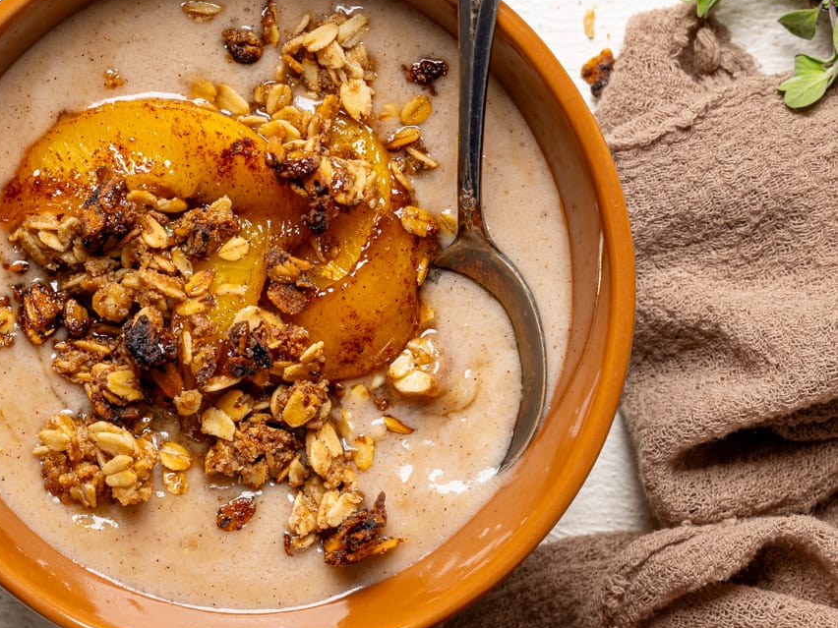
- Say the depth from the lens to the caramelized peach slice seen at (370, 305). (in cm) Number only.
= 50.9
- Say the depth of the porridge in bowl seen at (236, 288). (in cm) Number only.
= 50.8
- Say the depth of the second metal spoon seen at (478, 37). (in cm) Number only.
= 50.0
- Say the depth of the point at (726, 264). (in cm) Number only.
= 55.2
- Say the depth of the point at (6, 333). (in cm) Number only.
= 51.3
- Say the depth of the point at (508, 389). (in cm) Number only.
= 51.6
